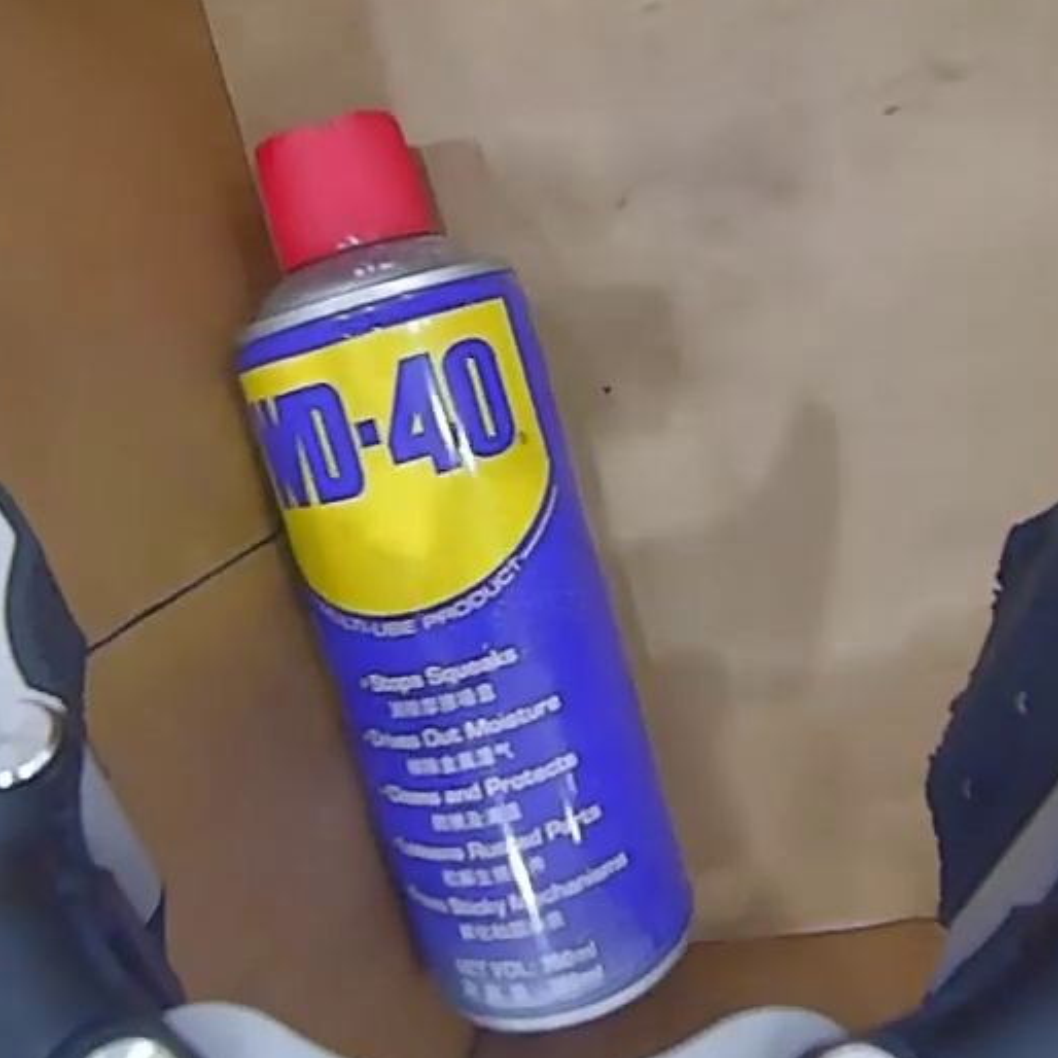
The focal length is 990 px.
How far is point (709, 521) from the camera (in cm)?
24.3
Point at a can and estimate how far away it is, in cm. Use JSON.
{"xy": [460, 649], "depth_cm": 19.4}
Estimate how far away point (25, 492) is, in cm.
14.8
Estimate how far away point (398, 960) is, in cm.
22.0
